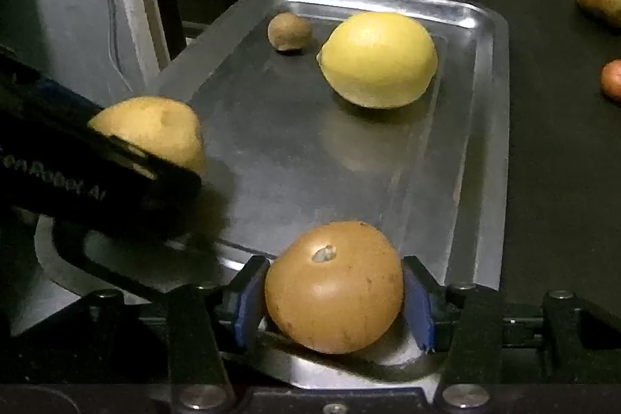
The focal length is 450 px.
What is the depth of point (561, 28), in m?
0.347
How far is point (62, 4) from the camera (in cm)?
80.7
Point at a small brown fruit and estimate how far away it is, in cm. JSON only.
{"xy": [288, 31], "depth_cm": 29.1}
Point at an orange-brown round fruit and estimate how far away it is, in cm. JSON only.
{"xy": [335, 288], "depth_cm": 11.8}
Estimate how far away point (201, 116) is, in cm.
25.7
